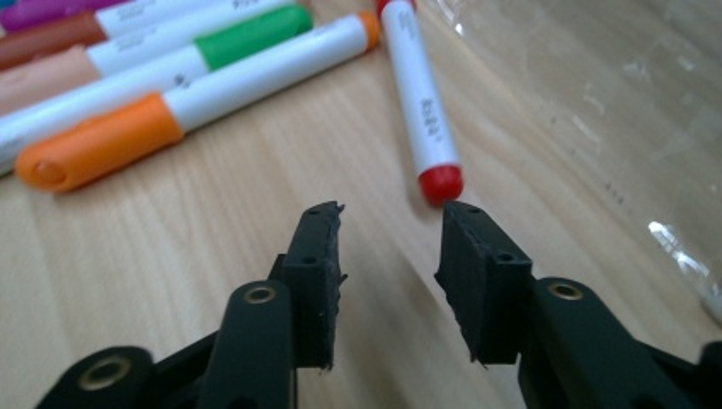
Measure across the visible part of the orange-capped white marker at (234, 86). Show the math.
Physical size ≈ 13.8 cm
Edges: (23, 180), (378, 23)
Apparent size = √((378 - 23)² + (180 - 23)²) = 388 px
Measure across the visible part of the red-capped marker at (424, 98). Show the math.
Physical size ≈ 1.3 cm
Edges: (403, 104), (437, 96)
Apparent size = √((437 - 403)² + (104 - 96)²) = 35 px
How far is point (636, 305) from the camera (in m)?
0.120
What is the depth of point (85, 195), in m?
0.123
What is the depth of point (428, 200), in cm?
12.9
